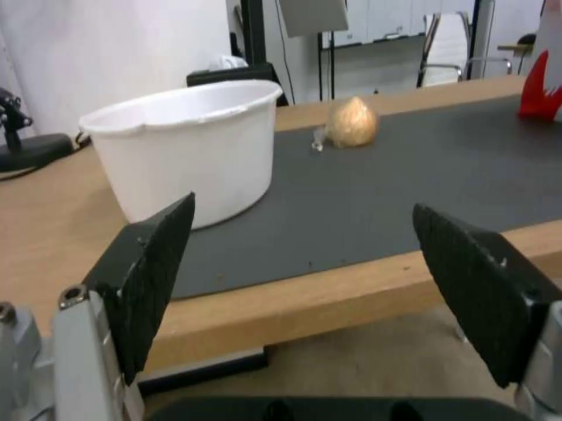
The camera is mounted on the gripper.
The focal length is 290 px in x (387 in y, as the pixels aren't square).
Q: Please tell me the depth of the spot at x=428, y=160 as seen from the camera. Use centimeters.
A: 39.4 centimeters
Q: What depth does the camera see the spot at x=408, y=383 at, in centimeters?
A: 107.1 centimeters
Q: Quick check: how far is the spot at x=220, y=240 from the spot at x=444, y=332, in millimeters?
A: 1280 millimeters
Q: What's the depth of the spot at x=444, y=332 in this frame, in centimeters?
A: 122.9 centimeters
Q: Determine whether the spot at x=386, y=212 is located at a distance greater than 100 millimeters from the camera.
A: yep
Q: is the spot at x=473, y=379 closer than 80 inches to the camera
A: yep
